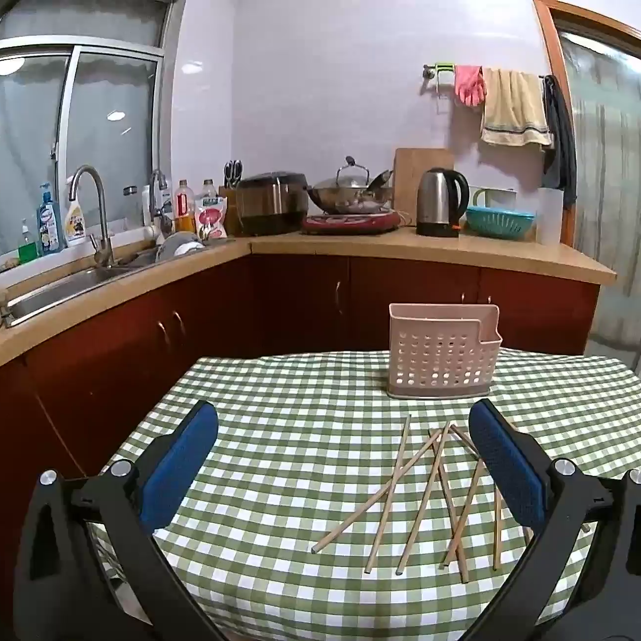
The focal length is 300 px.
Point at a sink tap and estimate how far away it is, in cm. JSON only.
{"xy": [104, 254], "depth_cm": 82.0}
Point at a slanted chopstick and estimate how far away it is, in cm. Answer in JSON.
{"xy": [400, 455], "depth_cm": 36.9}
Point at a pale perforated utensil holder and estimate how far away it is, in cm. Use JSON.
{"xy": [444, 348], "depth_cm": 44.7}
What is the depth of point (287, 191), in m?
1.053
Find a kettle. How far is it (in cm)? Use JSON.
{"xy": [441, 208], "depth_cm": 90.3}
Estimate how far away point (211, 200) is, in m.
1.126
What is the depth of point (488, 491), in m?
0.298
